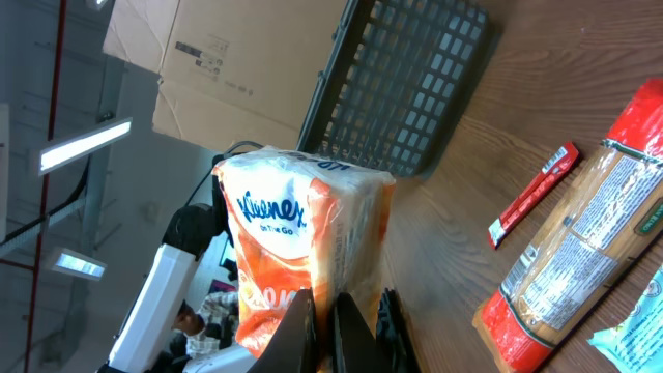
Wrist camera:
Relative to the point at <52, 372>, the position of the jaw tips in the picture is higher.
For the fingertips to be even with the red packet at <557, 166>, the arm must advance 277 mm.
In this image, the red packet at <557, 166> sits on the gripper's right.
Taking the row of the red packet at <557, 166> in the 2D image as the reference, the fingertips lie below it.
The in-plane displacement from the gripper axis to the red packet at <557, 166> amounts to 253 mm to the right and 64 mm down.
